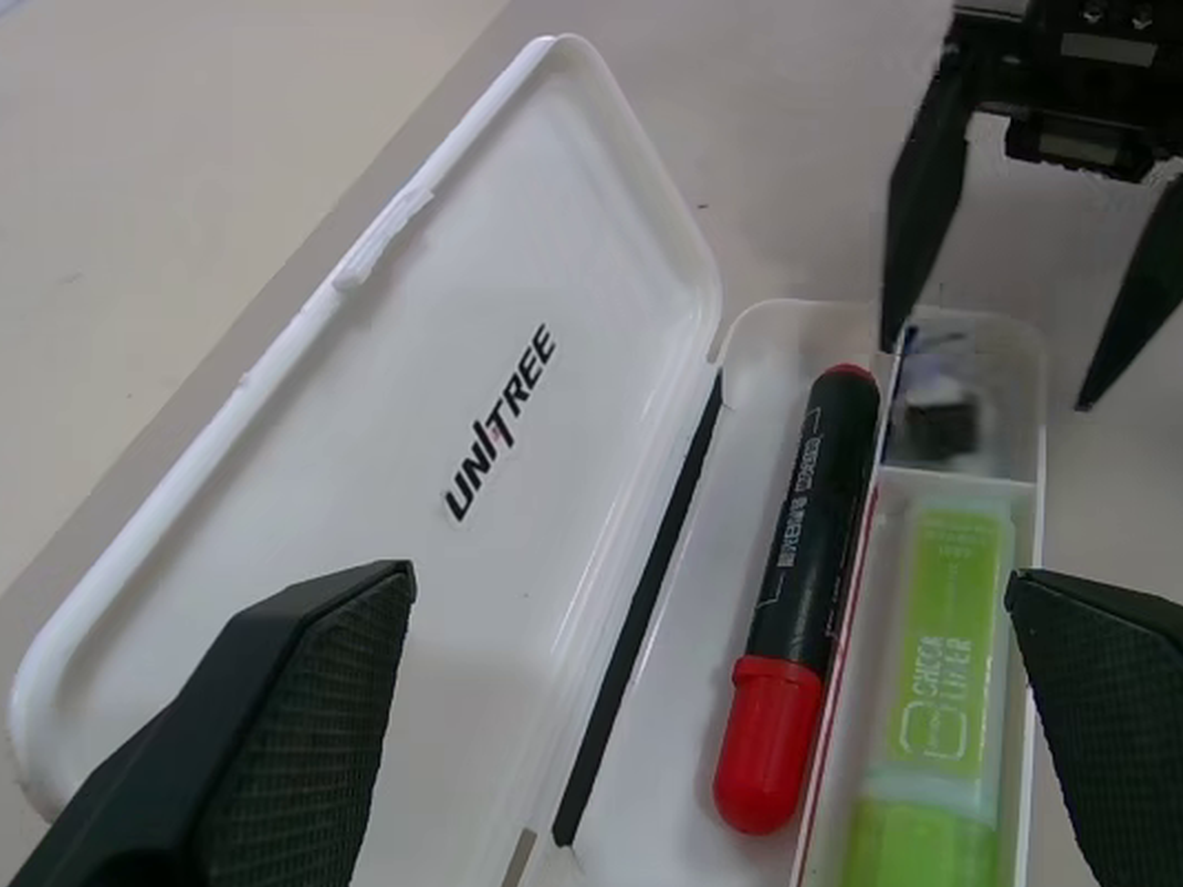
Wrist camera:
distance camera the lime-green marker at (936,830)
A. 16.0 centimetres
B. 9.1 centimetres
A
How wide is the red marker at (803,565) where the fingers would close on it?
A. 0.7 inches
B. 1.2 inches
A
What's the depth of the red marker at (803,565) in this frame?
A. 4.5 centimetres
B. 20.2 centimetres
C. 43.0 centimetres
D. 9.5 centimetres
B
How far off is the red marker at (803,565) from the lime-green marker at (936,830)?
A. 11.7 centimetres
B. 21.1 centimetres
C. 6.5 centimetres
C
